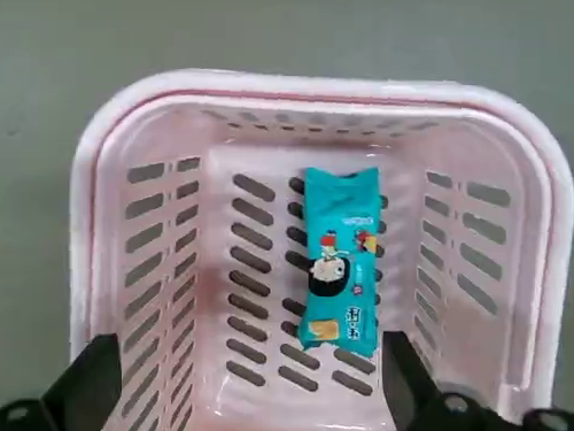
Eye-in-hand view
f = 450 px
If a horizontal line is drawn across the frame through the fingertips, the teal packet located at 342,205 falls above it.
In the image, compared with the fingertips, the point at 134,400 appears lower.
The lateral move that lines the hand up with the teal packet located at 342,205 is 2.0in to the right.
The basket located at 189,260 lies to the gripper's left.
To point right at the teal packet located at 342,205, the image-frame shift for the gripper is up.
